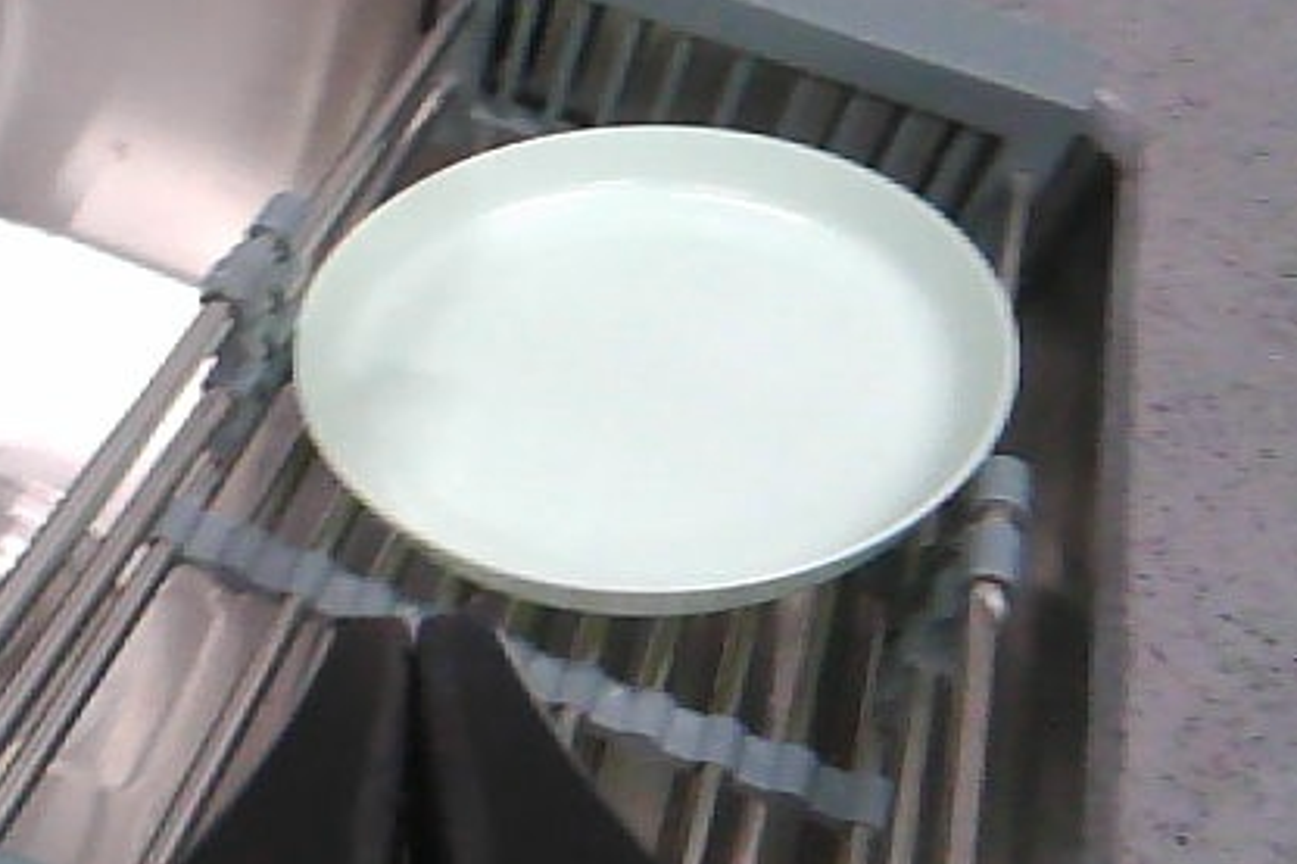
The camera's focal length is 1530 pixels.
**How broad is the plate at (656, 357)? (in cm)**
17.6 cm

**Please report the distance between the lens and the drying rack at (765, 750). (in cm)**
36.1 cm

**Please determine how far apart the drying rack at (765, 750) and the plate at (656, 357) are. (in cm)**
10.3 cm

